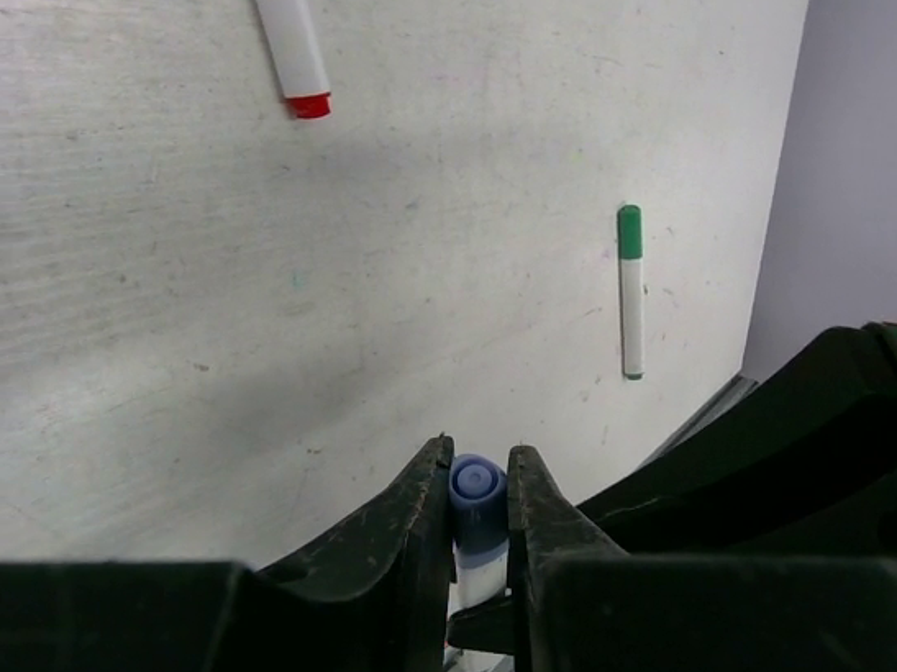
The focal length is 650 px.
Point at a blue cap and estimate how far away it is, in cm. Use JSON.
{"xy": [474, 485], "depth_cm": 13.1}
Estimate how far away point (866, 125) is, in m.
0.590
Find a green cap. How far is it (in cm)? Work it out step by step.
Position in the image: (630, 231)
Edges: (629, 205), (629, 259)
Apparent size = 259 − 205 = 54 px
Physical size ≈ 3.2 cm
Depth = focal length × physical size ÷ apparent size = 650 × 3.2 ÷ 54 = 38.5 cm
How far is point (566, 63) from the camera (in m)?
0.289
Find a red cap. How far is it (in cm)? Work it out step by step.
Position in the image: (309, 105)
Edges: (290, 110), (331, 104)
Apparent size = √((331 − 290)² + (110 − 104)²) = 41 px
Physical size ≈ 1.2 cm
Depth = focal length × physical size ÷ apparent size = 650 × 1.2 ÷ 41 = 19.0 cm
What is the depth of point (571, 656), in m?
0.032
